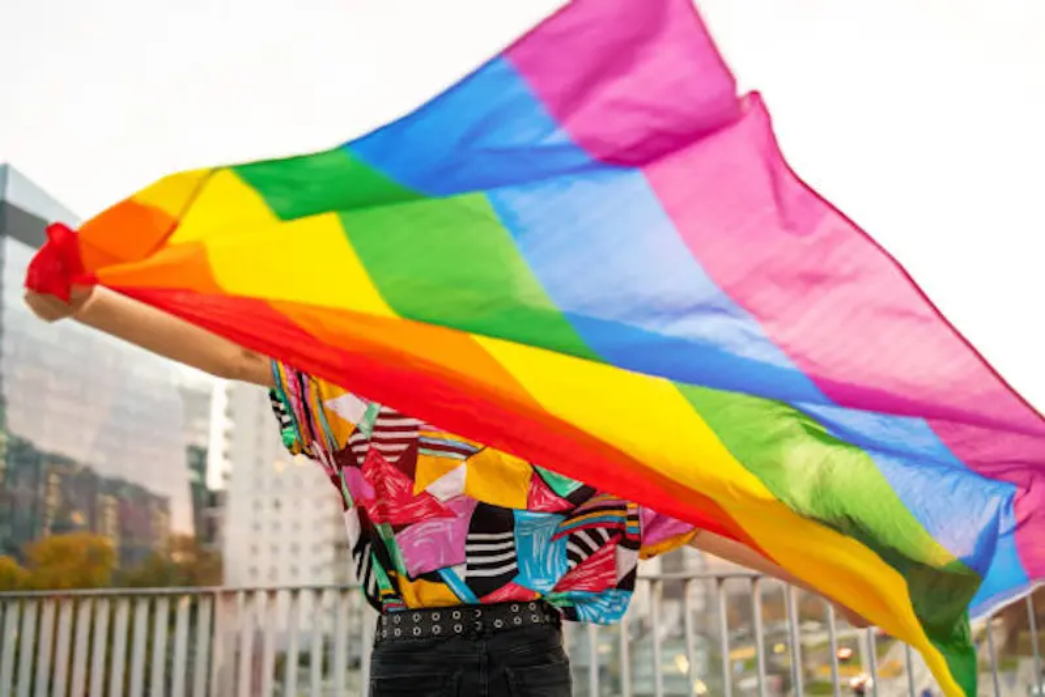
camera range to the colorful patterned shirt ... 2.68 metres
the black jeans depth from viewpoint ... 2.61 metres
distance from camera to pixel 616,527 ... 2.79 metres
pixel 115,281 camera range ... 2.47 metres
